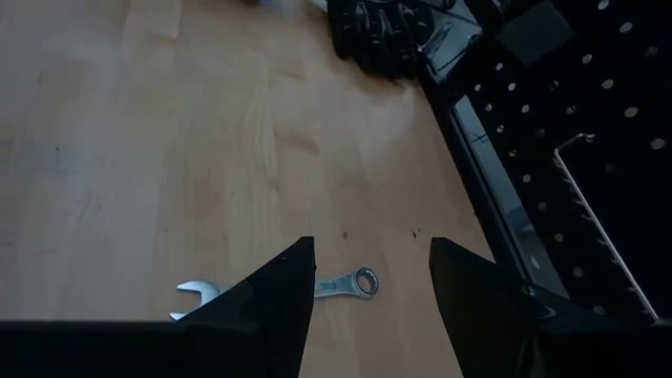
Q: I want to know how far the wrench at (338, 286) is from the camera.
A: Around 255 millimetres
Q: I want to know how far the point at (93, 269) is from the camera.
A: Around 198 millimetres
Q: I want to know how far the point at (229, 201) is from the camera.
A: Around 257 millimetres
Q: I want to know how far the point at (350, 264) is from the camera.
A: Around 270 millimetres
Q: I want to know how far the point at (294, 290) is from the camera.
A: Around 77 millimetres
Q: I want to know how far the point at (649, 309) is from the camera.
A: Around 246 millimetres
